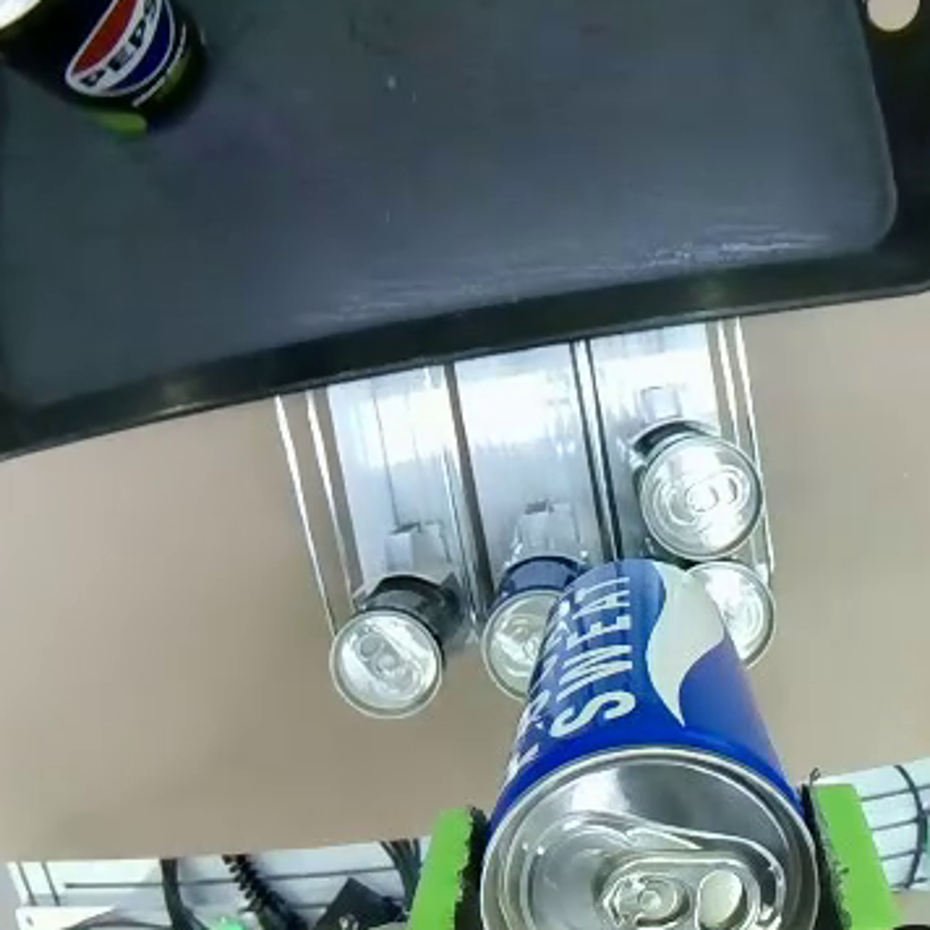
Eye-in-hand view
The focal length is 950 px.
Determine whether the silver-topped can near (693, 476) is wider than 8cm.
Answer:
no
Distance of the blue can near (651, 871) from the lens?
Answer:
Maybe 13.0cm.
The tray — depth?
Answer:
Roughly 30.9cm from the viewpoint.
